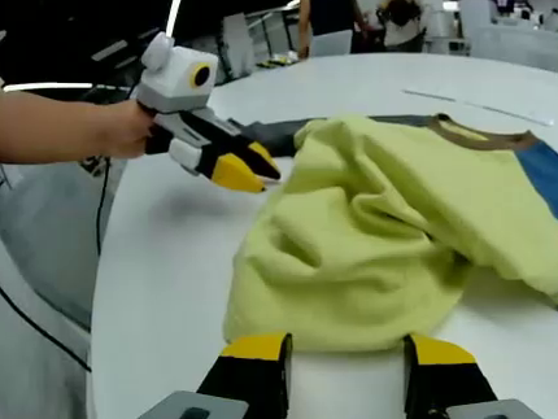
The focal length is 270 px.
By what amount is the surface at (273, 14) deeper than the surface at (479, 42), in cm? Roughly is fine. Close to 376 centimeters.
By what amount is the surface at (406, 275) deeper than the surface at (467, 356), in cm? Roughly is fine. Close to 6 centimeters.
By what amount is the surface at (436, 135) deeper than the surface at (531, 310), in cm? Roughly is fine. Close to 16 centimeters.
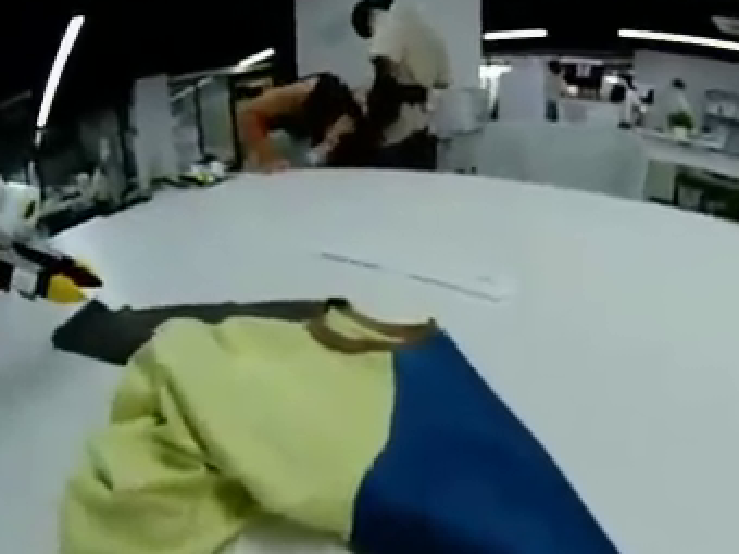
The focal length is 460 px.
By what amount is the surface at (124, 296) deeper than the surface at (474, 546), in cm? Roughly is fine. Close to 47 centimeters.
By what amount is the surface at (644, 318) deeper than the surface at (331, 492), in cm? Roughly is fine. Close to 15 centimeters.
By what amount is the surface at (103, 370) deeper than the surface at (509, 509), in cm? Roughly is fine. Close to 23 centimeters.
